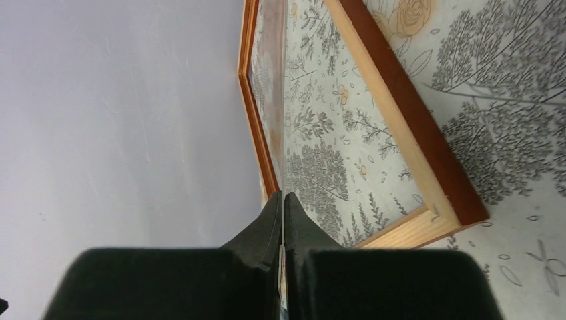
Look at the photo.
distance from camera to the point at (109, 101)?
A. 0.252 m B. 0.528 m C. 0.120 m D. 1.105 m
B. 0.528 m
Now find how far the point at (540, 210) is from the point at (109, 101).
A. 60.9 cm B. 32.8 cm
A. 60.9 cm
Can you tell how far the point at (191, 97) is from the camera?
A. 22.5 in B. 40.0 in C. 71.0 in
A. 22.5 in
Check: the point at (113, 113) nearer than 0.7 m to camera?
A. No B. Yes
B. Yes
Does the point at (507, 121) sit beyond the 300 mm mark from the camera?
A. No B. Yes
A. No
